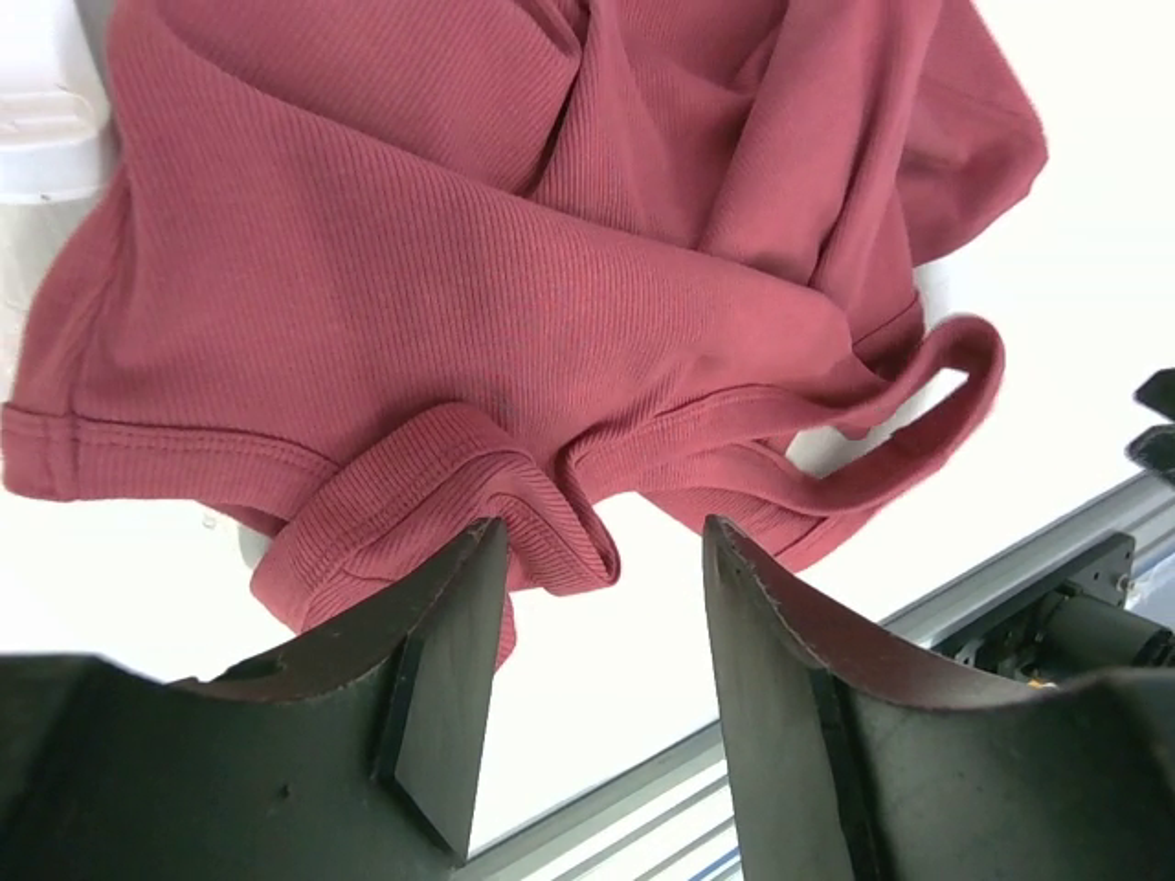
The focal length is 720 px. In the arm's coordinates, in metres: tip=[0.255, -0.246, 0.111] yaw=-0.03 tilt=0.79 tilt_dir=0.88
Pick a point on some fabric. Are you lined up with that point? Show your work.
Fabric: at (423, 267)
Going straight down, the gripper lands at: (517, 479)
Error right in the image ≈ -0.019 m
Error up in the image ≈ 0.053 m
Image right, in the arm's axes = (cos(yaw), sin(yaw)) = (cos(-0.03), sin(-0.03)) = (1.000, -0.030)
Image up, in the arm's axes = (-sin(yaw), cos(yaw)) = (0.030, 1.000)
Move = error right × image right + error up × image up = -0.019 × (1.000, -0.030) + 0.053 × (0.030, 1.000) = (-0.017, 0.054) m
Goal = tip + move = (0.255, -0.246) + (-0.017, 0.054) = (0.238, -0.192) m
Length of the move = √((-0.017)² + 0.054²) = 0.057 m
Lined up (within 0.02 m)? 0.057 ≥ 0.02, so no
